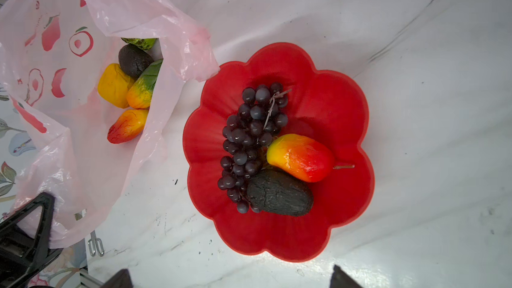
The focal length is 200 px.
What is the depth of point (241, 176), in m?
0.291
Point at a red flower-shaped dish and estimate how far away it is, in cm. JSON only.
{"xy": [326, 110], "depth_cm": 23.8}
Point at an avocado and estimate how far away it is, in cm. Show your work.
Location: (277, 193)
Edge pixels: (248, 186), (313, 199)
Size in the image = sqrt((313 - 248)^2 + (199 - 186)^2) = 66 px
Real size ≈ 8.1 cm
Depth = focal length * real size / size in the image = 200 * 8.1 / 66 = 24.5 cm
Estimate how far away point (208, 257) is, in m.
0.382
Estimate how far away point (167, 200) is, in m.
0.427
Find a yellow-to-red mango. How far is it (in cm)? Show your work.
Location: (295, 153)
Edge pixels: (272, 142), (330, 171)
Size in the image = sqrt((330 - 272)^2 + (171 - 142)^2) = 65 px
Real size ≈ 7.3 cm
Depth = focal length * real size / size in the image = 200 * 7.3 / 65 = 22.5 cm
